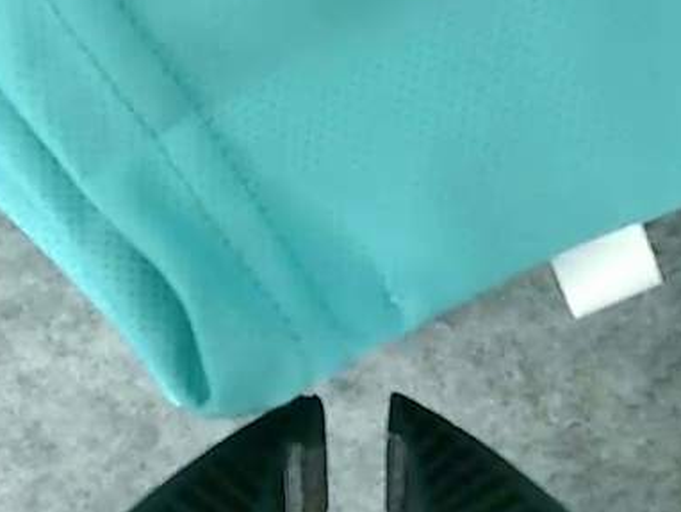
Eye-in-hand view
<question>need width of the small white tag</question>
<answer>Probably around 1.5 cm.</answer>
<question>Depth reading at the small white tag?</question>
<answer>Maybe 12.6 cm.</answer>
